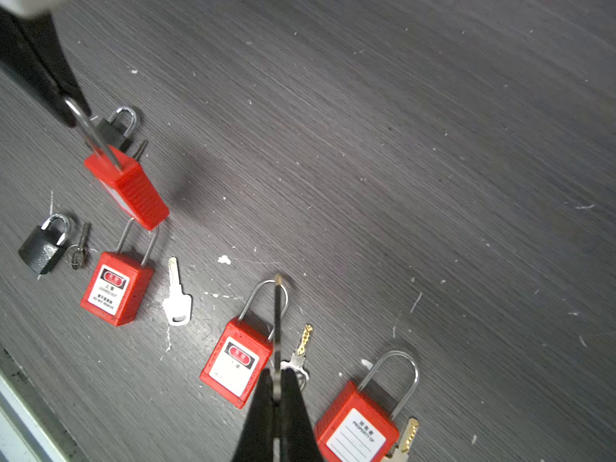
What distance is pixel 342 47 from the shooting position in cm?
23.2

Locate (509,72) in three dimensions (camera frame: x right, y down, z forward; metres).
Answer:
(0.157, -0.117, 0.228)

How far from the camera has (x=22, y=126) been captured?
227 millimetres

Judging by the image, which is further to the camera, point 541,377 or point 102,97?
point 102,97

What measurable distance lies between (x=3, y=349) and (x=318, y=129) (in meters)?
0.348

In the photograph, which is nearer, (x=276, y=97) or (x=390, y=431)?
(x=390, y=431)

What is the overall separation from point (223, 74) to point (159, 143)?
0.083m

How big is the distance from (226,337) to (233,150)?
0.145 metres

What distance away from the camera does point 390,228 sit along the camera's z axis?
0.701 ft

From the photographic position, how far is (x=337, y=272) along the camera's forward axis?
21.0 cm

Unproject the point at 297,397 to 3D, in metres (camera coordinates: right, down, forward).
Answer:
(-0.003, 0.046, 0.076)

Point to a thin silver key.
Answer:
[277,320]

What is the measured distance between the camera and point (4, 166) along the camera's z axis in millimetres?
223

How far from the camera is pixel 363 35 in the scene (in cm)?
23.3

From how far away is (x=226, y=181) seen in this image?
21.9cm

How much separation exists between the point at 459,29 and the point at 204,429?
14.52 inches

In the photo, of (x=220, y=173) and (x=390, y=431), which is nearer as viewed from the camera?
(x=390, y=431)

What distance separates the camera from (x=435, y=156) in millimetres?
220
